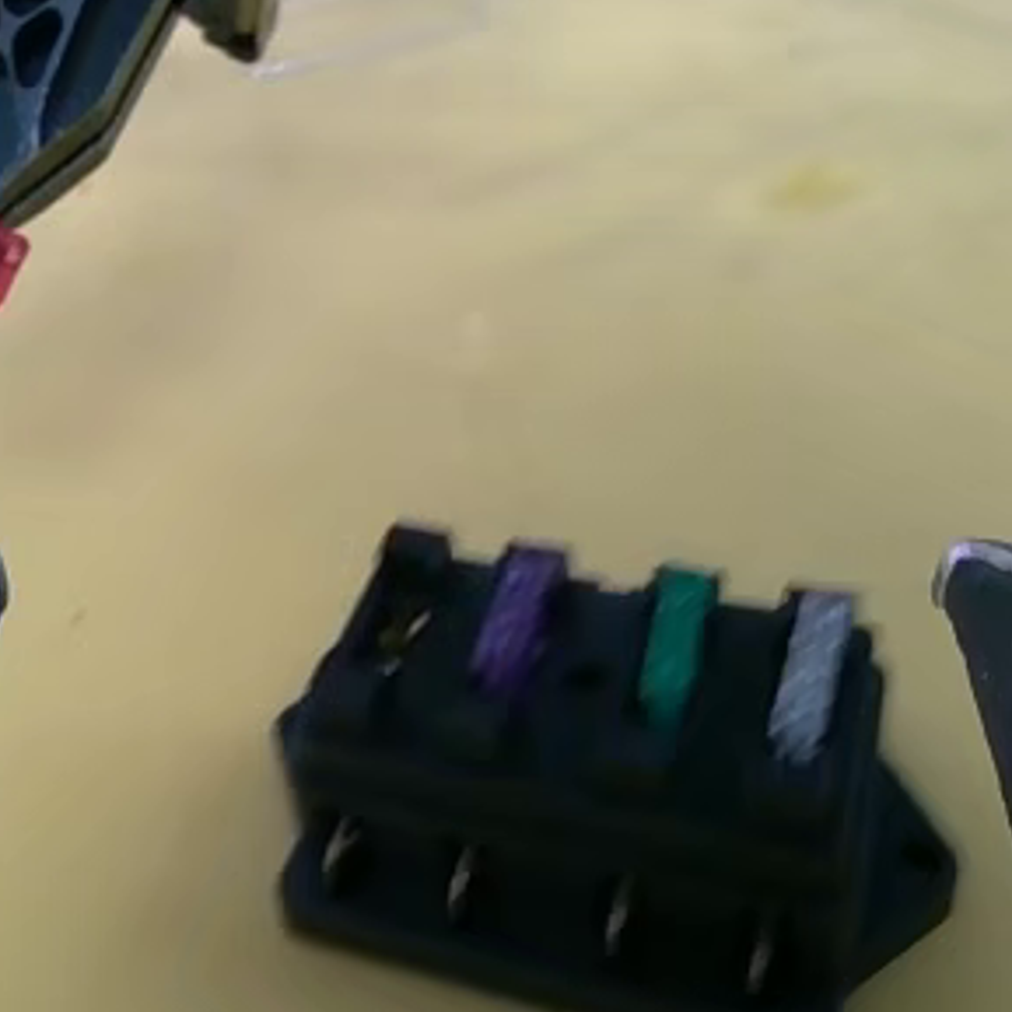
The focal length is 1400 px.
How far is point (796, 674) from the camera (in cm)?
15.1
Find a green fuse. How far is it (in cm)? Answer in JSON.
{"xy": [684, 600], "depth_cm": 15.7}
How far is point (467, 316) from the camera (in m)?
0.266
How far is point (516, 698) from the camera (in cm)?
16.0
